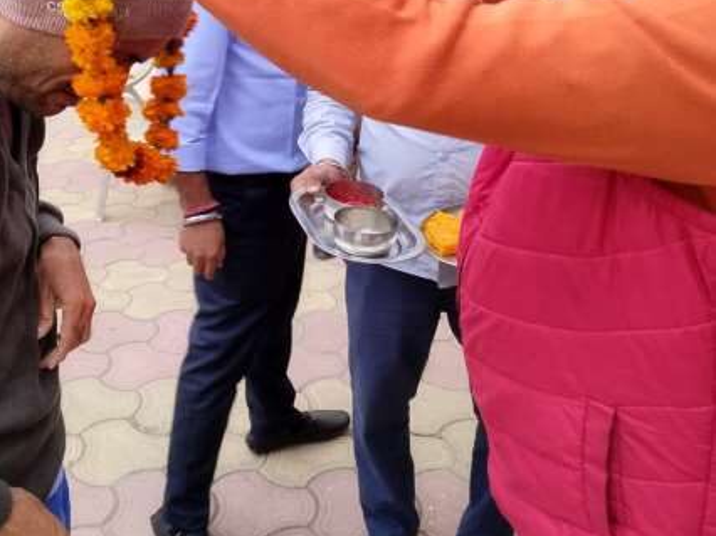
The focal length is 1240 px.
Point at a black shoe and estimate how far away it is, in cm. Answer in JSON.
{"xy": [301, 432], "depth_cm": 267.6}
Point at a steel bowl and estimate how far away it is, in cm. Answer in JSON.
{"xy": [365, 231], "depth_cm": 198.1}
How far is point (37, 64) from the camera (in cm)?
151.0
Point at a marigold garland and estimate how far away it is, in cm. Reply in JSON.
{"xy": [103, 31], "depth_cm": 146.7}
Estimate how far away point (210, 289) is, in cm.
225.4
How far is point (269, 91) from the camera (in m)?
2.262
